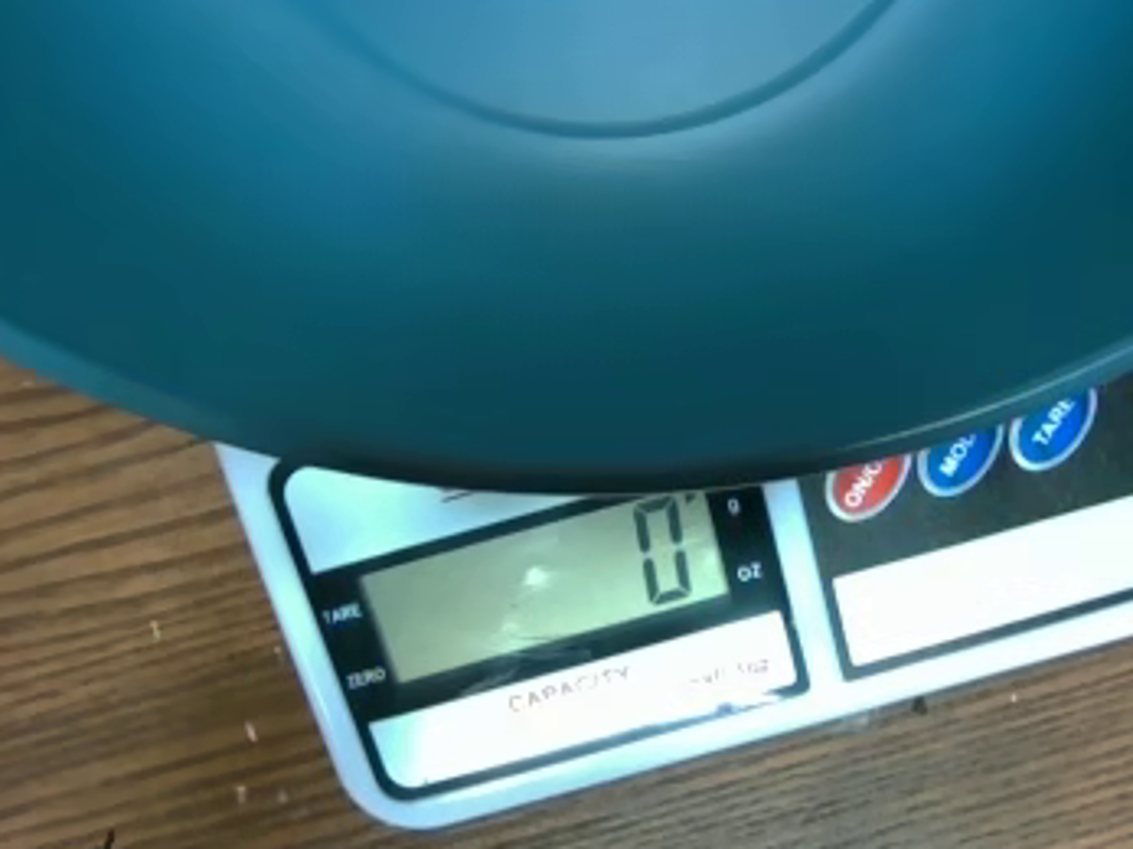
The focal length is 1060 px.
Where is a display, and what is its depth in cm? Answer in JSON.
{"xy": [615, 566], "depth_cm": 15.8}
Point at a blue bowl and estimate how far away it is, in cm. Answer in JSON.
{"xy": [462, 217], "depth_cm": 12.8}
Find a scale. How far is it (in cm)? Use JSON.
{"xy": [550, 641], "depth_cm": 16.0}
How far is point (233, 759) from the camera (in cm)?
17.6
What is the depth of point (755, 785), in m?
0.18
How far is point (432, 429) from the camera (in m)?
0.08
